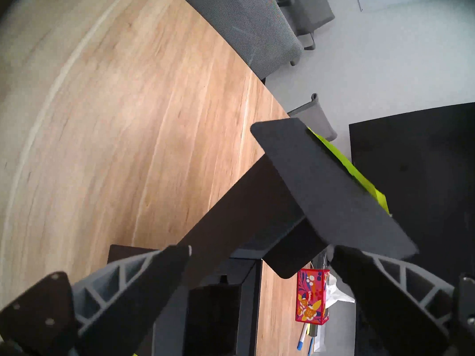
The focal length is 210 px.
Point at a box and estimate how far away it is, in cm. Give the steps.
Location: (311, 280)
Edges: (311, 323), (314, 269)
Size in the image = √((314 - 311)² + (323 - 269)²) = 54 px
True size ≈ 23.1 cm
Depth = focal length × true size / size in the image = 210 × 23.1 / 54 = 89.8 cm
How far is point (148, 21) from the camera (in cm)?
39.6
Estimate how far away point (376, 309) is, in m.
0.08
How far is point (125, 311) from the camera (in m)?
0.06
